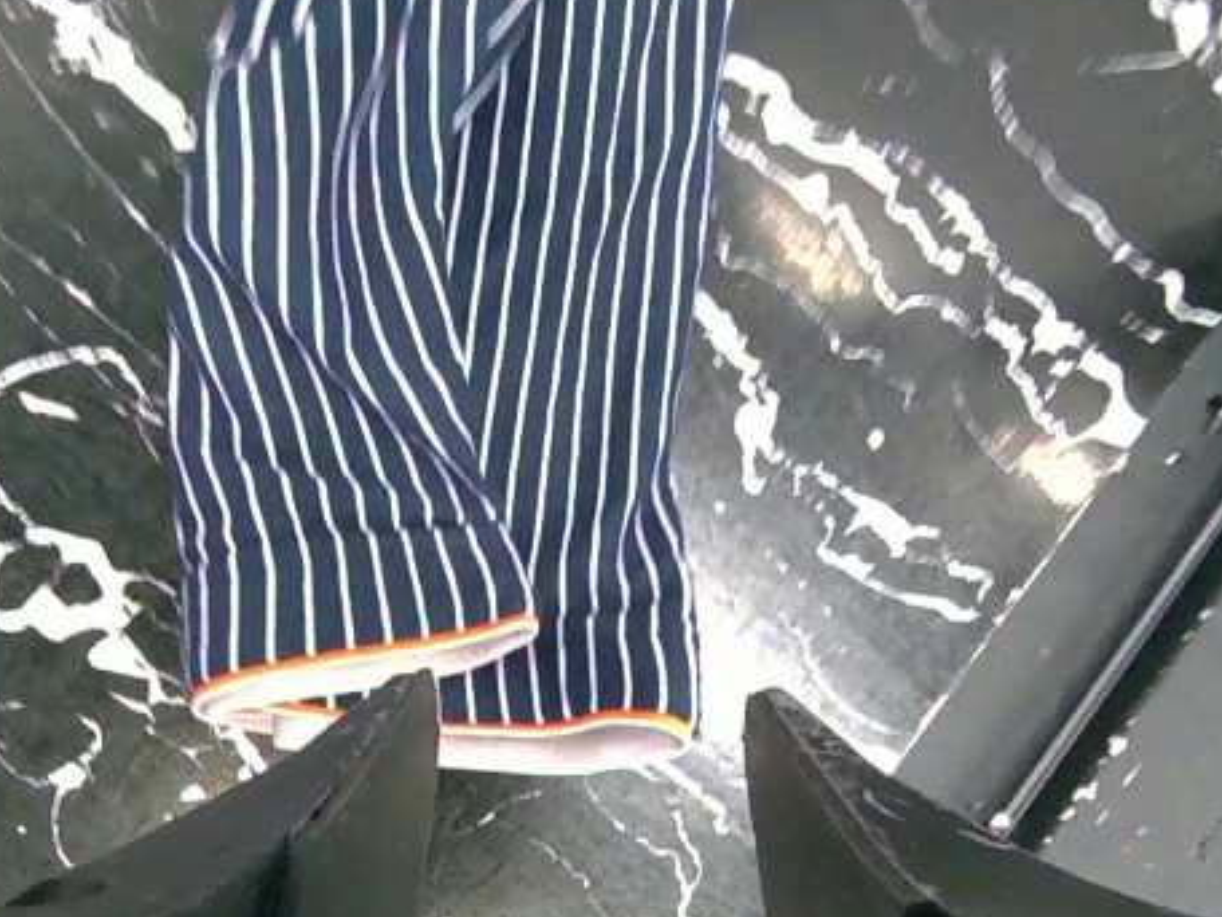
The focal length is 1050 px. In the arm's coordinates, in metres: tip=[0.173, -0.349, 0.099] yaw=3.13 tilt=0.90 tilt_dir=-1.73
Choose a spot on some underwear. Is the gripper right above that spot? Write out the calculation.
Underwear: at (435, 253)
Where the gripper would land: (545, 678)
Gap right in the picture ≈ -0.023 m
Gap up in the picture ≈ 0.084 m
Picture right, in the arm's axes = (cos(yaw), sin(yaw)) = (cos(3.13), sin(3.13)) = (-1.000, 0.012)
Picture up, in the arm's axes = (-sin(yaw), cos(yaw)) = (-0.012, -1.000)
Move = gap right * picture right + gap up * picture up = -0.023 * (-1.000, 0.012) + 0.084 * (-0.012, -1.000) = (0.022, -0.084) m
Target = tip + move = (0.173, -0.349) + (0.022, -0.084) = (0.195, -0.433) m
Length of the move = sqrt(0.022^2 + (-0.084)^2) = 0.087 m
Lined up (within 0.02 m)? 0.087 >= 0.02, so no
